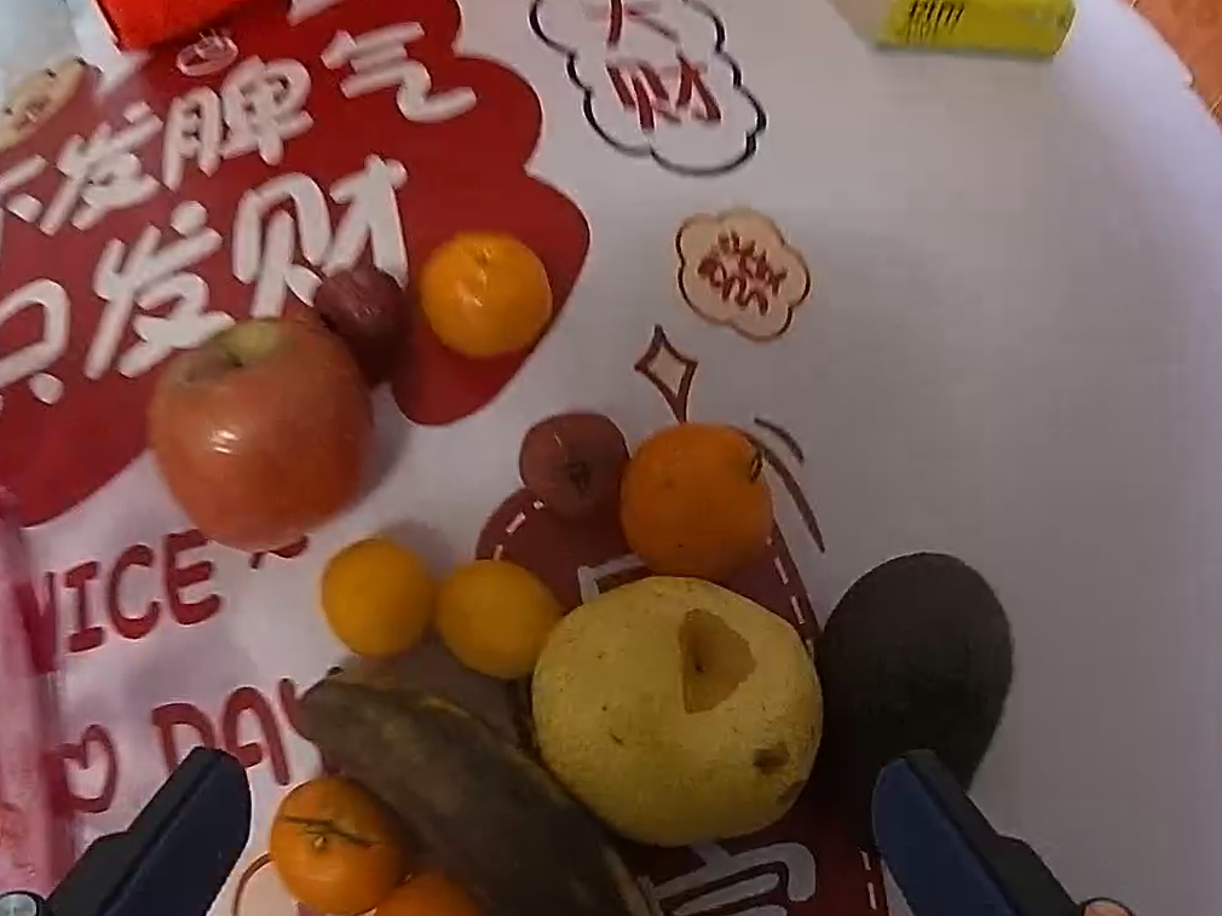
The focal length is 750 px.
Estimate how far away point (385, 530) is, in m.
0.23
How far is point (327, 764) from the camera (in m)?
0.21
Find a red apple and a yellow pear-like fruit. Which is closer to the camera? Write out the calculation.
Red apple: pixel (258, 421), depth ≈ 18.4 cm
Yellow pear-like fruit: pixel (675, 700), depth ≈ 16.0 cm
Comparison: 16.0 < 18.4
Closer: yellow pear-like fruit
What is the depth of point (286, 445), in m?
0.19
